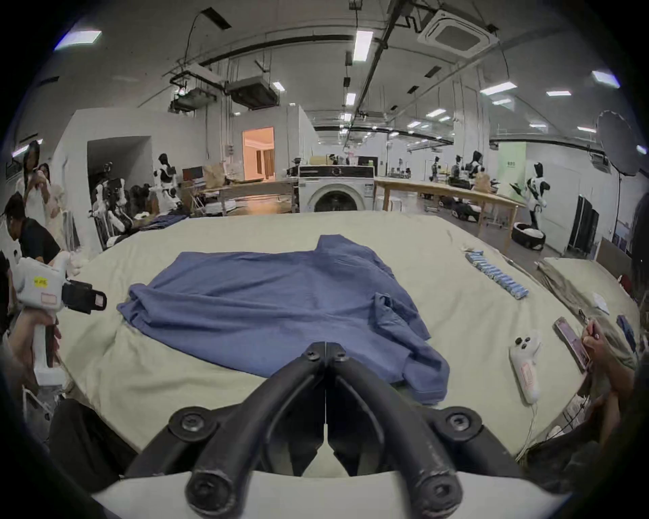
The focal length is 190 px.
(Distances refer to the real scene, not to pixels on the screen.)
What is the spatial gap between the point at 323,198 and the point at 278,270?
1.15 m

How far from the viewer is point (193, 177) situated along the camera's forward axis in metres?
4.27

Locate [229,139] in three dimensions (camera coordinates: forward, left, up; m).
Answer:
(5.014, 3.123, 3.940)

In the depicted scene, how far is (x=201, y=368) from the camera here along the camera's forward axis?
0.681 ft

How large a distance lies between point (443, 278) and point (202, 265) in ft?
2.09

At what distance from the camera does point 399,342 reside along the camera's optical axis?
0.24 metres

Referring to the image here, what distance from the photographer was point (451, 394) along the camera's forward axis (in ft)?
0.56

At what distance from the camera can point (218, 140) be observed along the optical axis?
4.65 m

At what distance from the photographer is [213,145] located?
4.69 metres

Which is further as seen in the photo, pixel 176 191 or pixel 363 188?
pixel 176 191

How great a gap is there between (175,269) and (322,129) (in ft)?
27.31

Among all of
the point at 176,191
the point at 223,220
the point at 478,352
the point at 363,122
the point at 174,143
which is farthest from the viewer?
the point at 363,122

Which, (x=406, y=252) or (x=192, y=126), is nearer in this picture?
(x=406, y=252)

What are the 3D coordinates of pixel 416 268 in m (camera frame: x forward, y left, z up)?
(0.464, -0.240, -0.023)

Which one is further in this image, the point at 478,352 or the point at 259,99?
the point at 259,99

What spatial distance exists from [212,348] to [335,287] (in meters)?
0.25

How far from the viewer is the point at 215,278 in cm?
40.3

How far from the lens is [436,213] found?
13.147 ft

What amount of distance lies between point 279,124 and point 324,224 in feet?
20.13

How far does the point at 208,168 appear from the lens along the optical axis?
55.00 inches

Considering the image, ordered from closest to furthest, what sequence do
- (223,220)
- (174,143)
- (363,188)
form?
1. (223,220)
2. (363,188)
3. (174,143)

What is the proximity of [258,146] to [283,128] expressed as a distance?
4.033 ft

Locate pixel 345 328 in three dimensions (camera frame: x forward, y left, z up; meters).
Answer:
(0.281, -0.032, -0.105)
